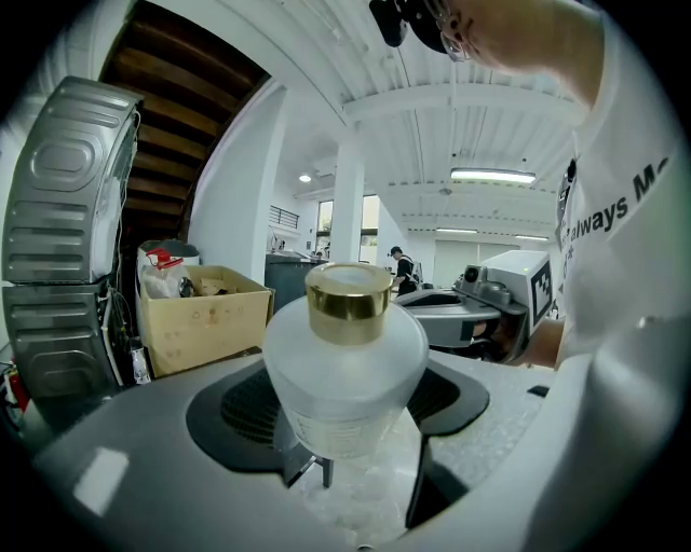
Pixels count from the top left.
[INFO] farther item, point (455,141) vs the frosted bottle seen at (343,361): point (455,141)
[INFO] camera depth of point (234,160): 112 centimetres
[INFO] point (430,397) camera distance: 8 centimetres
[INFO] nearer of point (458,378) and point (206,206): point (458,378)
[INFO] point (391,198) camera range: 356 centimetres
